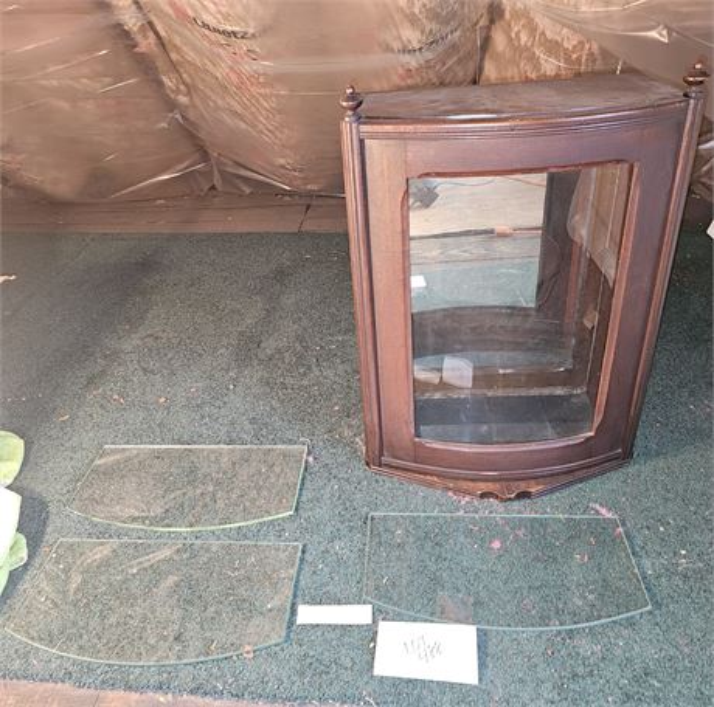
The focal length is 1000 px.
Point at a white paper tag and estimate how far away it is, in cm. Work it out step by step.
Location: (427, 651)
Opposite edges: (376, 648), (477, 656)
Size in the image = sqrt((477 - 376)^2 + (656 - 648)^2) = 101 px
Physical size ≈ 13.4 cm
Depth = focal length * physical size / size in the image = 1000 * 13.4 / 101 = 132.7 cm
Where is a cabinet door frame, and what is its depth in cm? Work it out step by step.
Location: (629, 292)
Opposite edges: (433, 472), (576, 121)
Size in the image = sqrt((576 - 433)^2 + (472 - 121)^2) = 379 px
Physical size ≈ 50.1 cm
Depth = focal length * physical size / size in the image = 1000 * 50.1 / 379 = 132.2 cm
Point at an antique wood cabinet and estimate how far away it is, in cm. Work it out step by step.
Location: (512, 273)
Opposite edges: (460, 490), (559, 81)
Size in the image = sqrt((559 - 460)^2 + (490 - 81)^2) = 421 px
Physical size ≈ 58.7 cm
Depth = focal length * physical size / size in the image = 1000 * 58.7 / 421 = 139.4 cm
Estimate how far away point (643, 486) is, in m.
1.523
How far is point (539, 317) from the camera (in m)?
1.525
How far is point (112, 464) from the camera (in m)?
1.648
